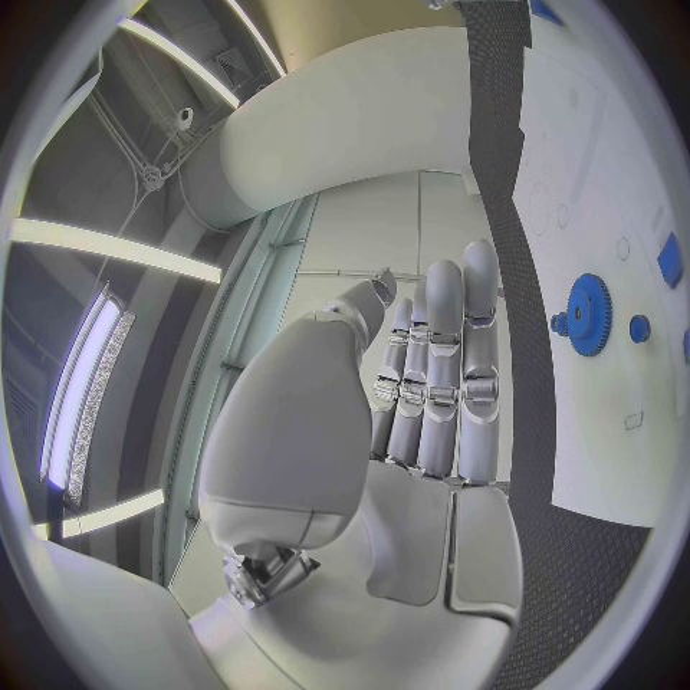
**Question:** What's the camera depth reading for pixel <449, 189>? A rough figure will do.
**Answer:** 4 ft

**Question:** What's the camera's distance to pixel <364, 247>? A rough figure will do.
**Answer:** 4 ft

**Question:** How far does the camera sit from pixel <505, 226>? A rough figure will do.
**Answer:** 1 ft

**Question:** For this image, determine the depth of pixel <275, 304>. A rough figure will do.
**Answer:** 5 ft

